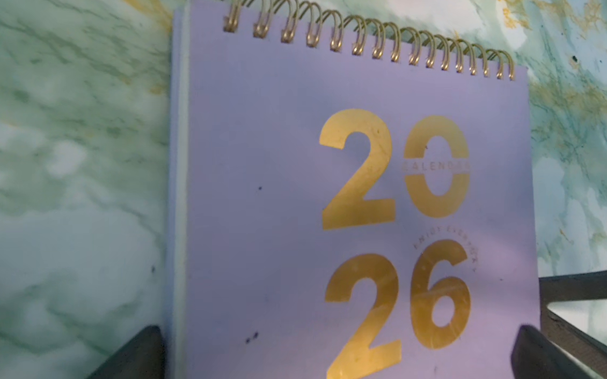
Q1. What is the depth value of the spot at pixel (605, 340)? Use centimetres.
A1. 22.1 cm, roughly.

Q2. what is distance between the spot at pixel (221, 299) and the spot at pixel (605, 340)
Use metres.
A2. I'd say 0.246 m.

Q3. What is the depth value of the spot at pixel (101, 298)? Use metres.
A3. 0.105 m, roughly.

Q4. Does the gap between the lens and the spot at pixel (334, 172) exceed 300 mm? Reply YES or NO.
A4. NO

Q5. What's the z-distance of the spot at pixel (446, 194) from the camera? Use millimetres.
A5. Close to 140 mm.

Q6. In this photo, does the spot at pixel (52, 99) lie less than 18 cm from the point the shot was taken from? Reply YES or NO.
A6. YES

